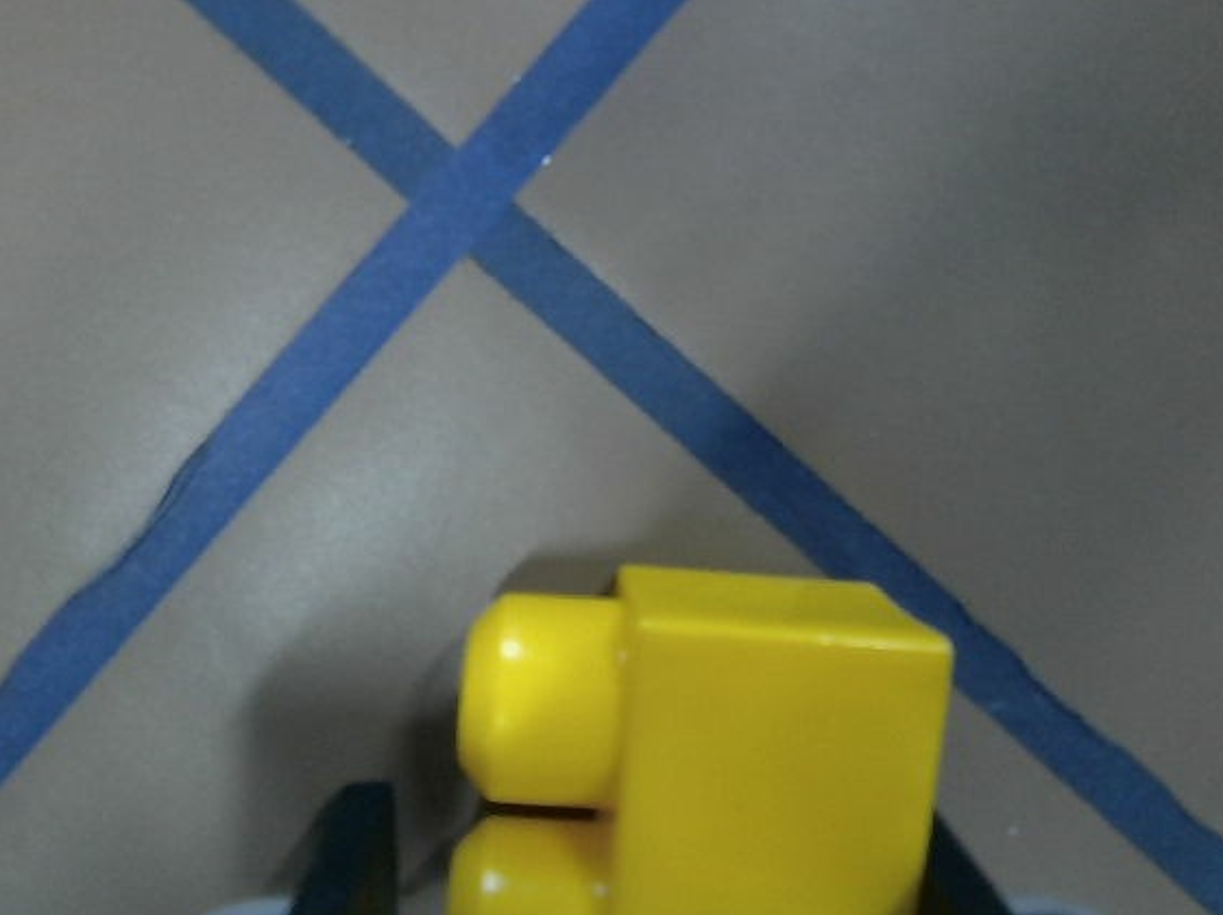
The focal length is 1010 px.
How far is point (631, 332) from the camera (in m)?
0.151
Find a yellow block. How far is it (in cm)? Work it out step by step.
Pixel: (746, 724)
Endpoints: (466, 766), (934, 792)
Size in the image = √((934 - 466)² + (792 - 766)²) = 469 px
Physical size ≈ 5.7 cm
Depth = focal length · physical size / size in the image = 1010 · 5.7 / 469 = 12.3 cm
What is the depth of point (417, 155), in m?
0.147
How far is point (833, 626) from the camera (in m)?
0.120
